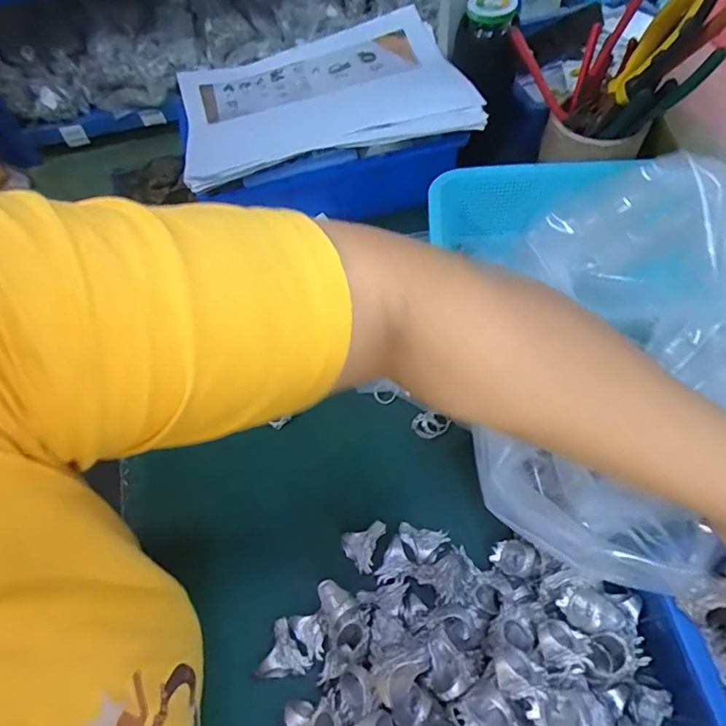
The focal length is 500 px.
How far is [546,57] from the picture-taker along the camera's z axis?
603 millimetres

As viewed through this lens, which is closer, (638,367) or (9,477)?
(9,477)

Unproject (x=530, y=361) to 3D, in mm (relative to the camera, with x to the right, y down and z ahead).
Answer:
(82, -1, 244)

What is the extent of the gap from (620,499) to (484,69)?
46.5cm

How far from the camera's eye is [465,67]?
1.778ft

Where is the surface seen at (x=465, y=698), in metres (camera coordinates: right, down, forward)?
(0.062, 0.205, 0.304)

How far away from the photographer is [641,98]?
1.487ft

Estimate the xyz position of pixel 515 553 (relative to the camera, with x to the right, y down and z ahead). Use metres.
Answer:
(0.113, 0.141, 0.368)

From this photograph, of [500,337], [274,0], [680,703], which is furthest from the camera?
[274,0]

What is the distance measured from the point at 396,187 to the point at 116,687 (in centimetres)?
52.0

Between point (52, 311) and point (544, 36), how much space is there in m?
0.657

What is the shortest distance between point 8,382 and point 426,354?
16.3 centimetres

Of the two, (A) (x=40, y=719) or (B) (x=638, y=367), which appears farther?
(B) (x=638, y=367)

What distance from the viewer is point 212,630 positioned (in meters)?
0.379

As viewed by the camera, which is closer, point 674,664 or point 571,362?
point 571,362

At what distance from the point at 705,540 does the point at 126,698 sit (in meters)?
0.285

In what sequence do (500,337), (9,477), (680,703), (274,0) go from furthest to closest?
(274,0), (680,703), (500,337), (9,477)

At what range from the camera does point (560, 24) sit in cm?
59.3

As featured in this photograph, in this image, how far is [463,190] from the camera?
51.3 cm

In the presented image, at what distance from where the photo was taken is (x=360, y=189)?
1.878 ft

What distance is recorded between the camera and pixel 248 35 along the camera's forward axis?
7.965 feet

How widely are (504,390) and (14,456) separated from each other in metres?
0.203

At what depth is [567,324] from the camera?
9.26 inches
